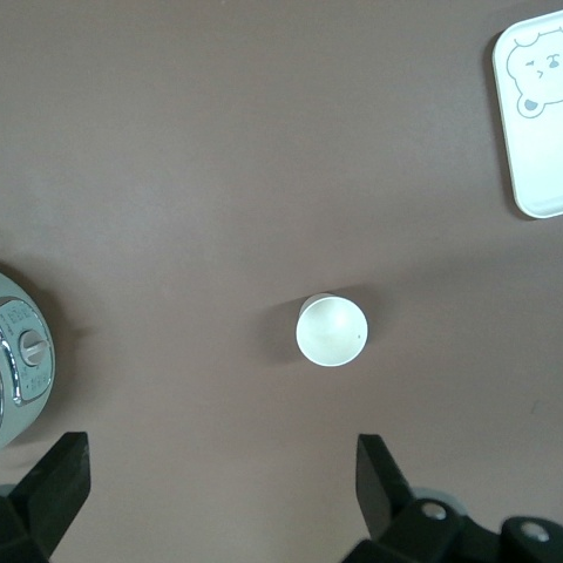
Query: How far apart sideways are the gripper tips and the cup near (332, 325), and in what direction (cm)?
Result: Right 10.0 centimeters
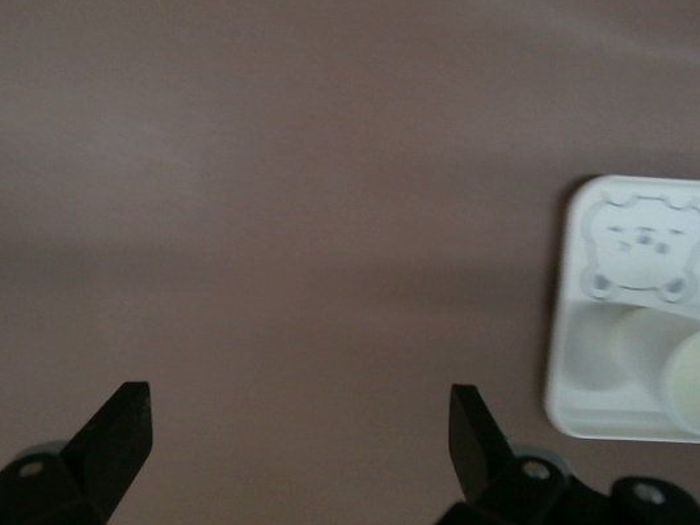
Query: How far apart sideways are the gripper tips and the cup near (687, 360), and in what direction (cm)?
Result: Right 25.2 centimeters
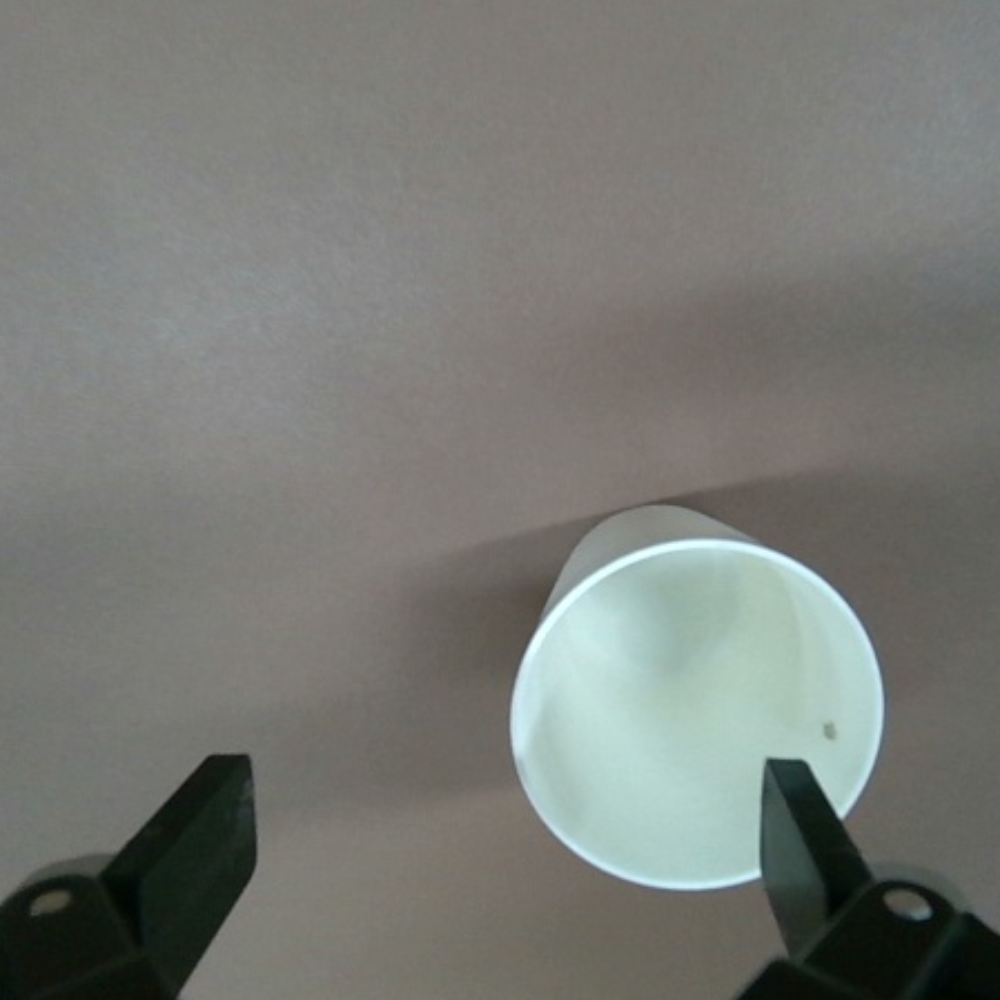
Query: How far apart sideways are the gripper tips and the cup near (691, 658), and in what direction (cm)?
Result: Right 4.9 centimeters
